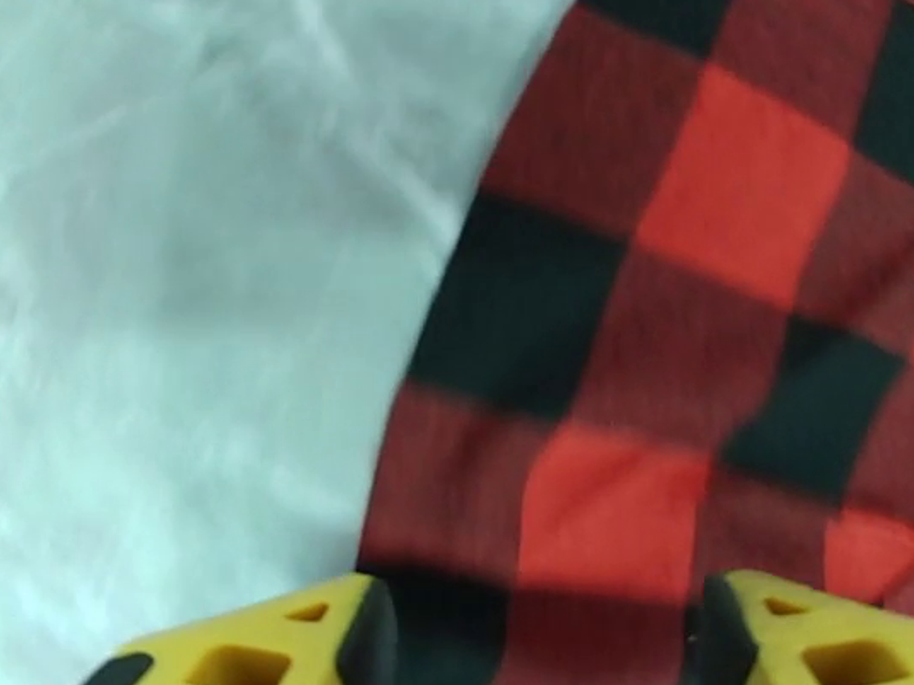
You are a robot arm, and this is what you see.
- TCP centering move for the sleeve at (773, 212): right by 0.044m, up by 0.026m
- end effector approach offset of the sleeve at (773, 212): 0.072m
